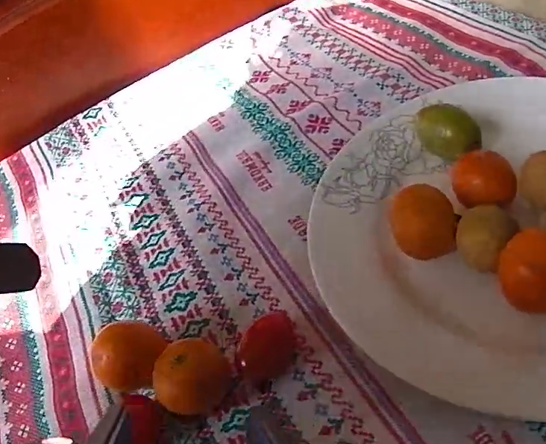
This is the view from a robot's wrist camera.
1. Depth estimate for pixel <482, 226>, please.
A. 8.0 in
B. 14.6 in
A
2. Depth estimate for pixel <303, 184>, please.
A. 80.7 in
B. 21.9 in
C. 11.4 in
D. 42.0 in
C
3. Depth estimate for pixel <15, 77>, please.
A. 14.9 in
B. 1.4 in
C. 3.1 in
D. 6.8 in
A
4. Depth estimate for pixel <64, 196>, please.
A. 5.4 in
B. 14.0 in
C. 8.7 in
B
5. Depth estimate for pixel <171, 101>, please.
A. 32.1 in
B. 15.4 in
B
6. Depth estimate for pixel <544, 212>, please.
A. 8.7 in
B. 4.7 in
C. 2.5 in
A
